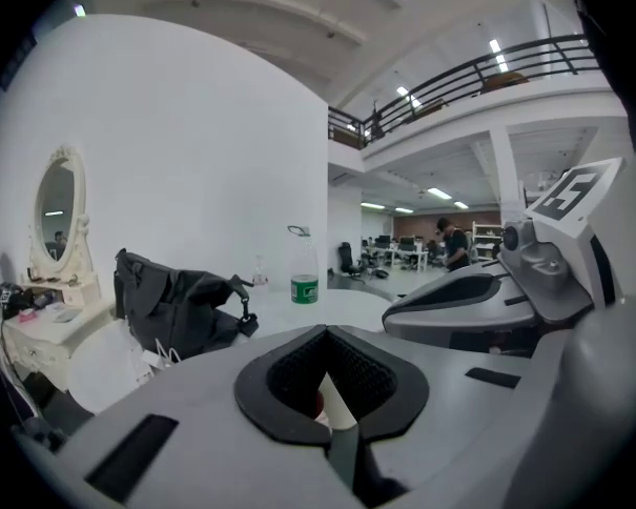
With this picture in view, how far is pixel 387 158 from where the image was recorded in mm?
2361

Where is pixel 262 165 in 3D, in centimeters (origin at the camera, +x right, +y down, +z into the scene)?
(-33.6, -52.9, 84.3)

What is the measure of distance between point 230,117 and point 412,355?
123.6cm

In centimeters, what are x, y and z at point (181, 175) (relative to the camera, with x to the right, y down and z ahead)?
(-77.1, -43.7, 67.2)

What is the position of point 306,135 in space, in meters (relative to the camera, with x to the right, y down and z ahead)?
(-0.083, -0.816, 0.924)

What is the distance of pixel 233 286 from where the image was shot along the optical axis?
0.320m

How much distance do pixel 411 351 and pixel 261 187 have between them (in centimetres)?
98.9

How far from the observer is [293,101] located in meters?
0.839

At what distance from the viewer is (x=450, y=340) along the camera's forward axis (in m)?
0.073

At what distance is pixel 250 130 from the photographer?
77.3 centimetres

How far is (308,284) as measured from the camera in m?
0.483

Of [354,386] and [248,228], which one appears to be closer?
[354,386]

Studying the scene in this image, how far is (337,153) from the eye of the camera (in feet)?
8.739

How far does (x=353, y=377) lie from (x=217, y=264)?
0.939 m

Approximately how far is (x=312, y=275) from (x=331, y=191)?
12.091ft

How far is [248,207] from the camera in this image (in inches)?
33.53

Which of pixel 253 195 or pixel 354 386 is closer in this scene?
pixel 354 386

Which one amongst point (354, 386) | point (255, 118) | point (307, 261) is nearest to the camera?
point (354, 386)

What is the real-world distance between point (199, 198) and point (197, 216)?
0.330ft

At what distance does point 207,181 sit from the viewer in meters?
0.736

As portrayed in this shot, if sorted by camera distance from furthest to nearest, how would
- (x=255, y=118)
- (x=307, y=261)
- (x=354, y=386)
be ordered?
(x=255, y=118) → (x=307, y=261) → (x=354, y=386)

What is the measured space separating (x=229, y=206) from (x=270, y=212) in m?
0.239

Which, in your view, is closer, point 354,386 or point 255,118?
point 354,386
